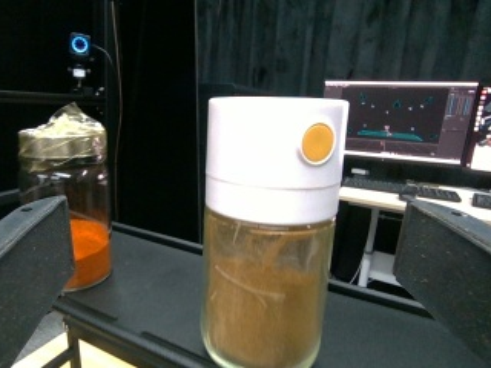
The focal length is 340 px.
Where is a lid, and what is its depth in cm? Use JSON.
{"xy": [275, 135], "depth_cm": 12.0}
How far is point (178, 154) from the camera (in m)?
1.37
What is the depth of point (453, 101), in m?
1.59
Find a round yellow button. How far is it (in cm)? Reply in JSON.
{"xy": [318, 140], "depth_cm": 12.3}
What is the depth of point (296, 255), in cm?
13.2
